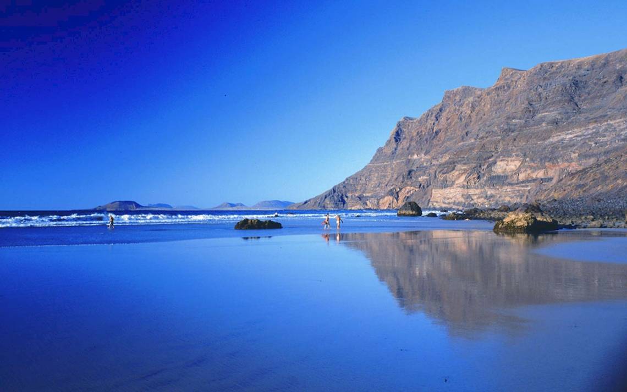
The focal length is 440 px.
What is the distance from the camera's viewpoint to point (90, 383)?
14.3 ft

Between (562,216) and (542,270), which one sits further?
(562,216)

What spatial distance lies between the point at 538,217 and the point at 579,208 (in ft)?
77.0

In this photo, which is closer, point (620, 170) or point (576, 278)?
point (576, 278)

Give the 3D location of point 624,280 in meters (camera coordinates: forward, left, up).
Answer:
(9.76, -6.93, -1.89)

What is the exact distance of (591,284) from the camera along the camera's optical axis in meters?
9.34

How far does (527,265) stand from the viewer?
11977 mm

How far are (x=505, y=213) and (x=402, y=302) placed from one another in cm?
4655

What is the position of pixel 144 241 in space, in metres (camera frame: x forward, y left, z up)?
(22.77, 8.76, -2.37)

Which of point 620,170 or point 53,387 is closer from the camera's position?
point 53,387

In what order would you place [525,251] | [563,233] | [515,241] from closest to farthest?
[525,251], [515,241], [563,233]

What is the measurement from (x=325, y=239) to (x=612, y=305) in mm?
16433

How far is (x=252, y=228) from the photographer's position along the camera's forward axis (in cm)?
3328

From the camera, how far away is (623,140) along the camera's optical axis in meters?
66.4

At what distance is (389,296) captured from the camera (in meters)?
8.34

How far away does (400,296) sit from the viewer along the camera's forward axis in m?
8.26

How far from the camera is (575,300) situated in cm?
784

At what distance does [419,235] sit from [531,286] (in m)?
16.2

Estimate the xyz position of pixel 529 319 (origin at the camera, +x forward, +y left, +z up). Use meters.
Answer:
(6.57, -3.25, -1.85)

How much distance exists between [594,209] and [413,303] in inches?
1724

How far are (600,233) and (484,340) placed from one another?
22399 mm

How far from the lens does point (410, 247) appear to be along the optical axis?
17531mm

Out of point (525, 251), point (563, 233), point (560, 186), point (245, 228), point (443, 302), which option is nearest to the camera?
point (443, 302)
